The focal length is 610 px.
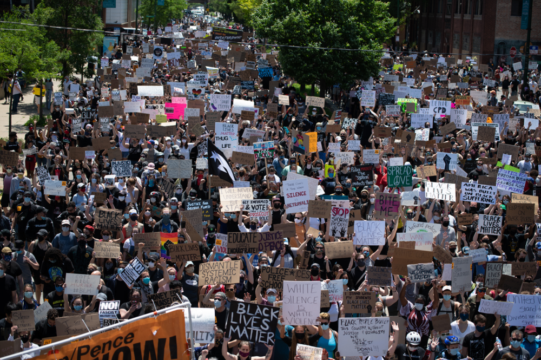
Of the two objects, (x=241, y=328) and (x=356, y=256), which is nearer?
(x=241, y=328)

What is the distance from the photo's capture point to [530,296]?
26.3ft

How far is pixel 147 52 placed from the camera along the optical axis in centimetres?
3516

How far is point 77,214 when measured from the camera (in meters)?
10.8

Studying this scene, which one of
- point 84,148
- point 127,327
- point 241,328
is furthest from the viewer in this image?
point 84,148

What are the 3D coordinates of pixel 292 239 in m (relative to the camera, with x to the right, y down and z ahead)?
(0.38, 1.00, 10.34)

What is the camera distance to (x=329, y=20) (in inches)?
1069

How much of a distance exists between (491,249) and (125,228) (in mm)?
6257

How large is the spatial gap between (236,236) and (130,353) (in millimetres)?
4127

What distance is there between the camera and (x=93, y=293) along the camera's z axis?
27.1 feet

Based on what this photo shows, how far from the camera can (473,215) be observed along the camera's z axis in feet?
36.0

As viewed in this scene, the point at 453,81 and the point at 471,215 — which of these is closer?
the point at 471,215

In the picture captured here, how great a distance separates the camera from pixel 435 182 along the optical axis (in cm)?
1183

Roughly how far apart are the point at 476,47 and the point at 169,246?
151 ft

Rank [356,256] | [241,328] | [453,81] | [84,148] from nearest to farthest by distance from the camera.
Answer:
[241,328]
[356,256]
[84,148]
[453,81]

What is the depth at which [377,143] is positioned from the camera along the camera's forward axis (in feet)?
53.8

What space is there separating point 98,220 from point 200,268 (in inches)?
109

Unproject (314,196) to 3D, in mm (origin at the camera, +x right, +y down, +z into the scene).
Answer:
(837, 312, 11664)

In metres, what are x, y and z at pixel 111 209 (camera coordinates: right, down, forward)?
(-2.68, 0.50, 10.23)

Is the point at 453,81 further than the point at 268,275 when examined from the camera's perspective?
Yes

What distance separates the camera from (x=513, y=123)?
18125mm

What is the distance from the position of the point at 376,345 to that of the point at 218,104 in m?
12.4

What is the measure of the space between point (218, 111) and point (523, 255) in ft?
36.0
